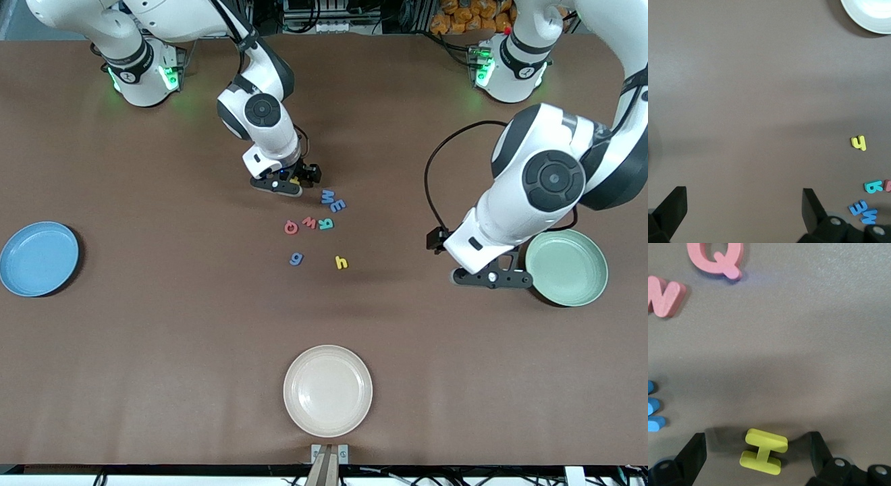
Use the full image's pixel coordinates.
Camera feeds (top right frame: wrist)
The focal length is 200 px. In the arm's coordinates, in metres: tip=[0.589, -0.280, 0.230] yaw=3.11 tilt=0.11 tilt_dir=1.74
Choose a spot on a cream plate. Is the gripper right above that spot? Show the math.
Cream plate: pixel (882, 12)
Where the gripper would land: (749, 131)
Gap right in the image ≈ 0.241 m
Gap up in the image ≈ 0.215 m
Image right, in the arm's axes = (cos(yaw), sin(yaw)) = (cos(3.11), sin(3.11)) = (-1.000, 0.032)
Image up, in the arm's axes = (-sin(yaw), cos(yaw)) = (-0.032, -1.000)
Move = gap right × image right + gap up × image up = 0.241 × (-1.000, 0.032) + 0.215 × (-0.032, -1.000) = (-0.248, -0.207) m
Goal = tip + move = (0.589, -0.280) + (-0.248, -0.207) = (0.341, -0.487) m
Distance to move = √((-0.248)² + (-0.207)²) = 0.323 m
Lined up (within 0.02 m)? 0.323 ≥ 0.02, so no
